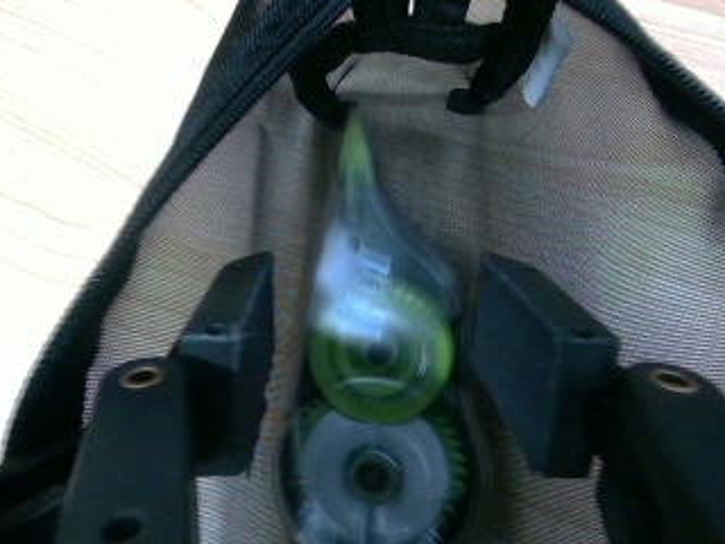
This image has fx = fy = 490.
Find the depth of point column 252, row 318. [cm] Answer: 7.9
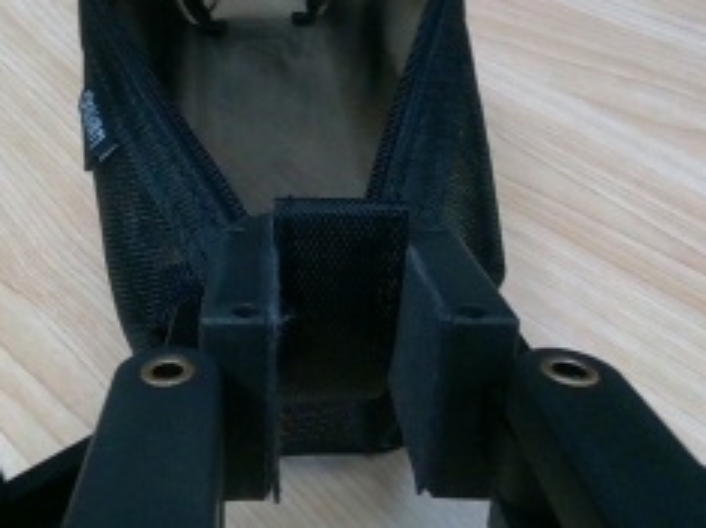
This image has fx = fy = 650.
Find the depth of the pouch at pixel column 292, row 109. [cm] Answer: 23.6
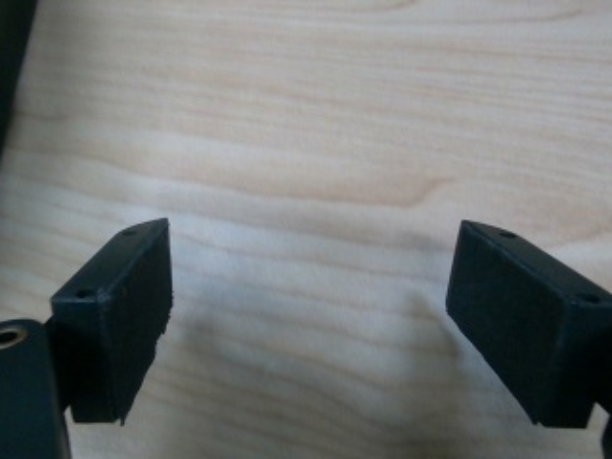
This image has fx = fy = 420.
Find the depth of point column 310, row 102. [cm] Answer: 15.1
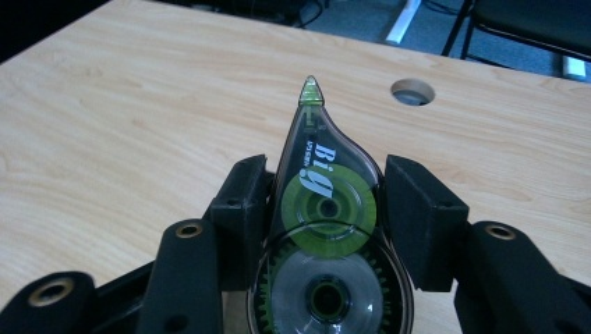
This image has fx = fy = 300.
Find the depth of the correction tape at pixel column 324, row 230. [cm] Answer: 8.3
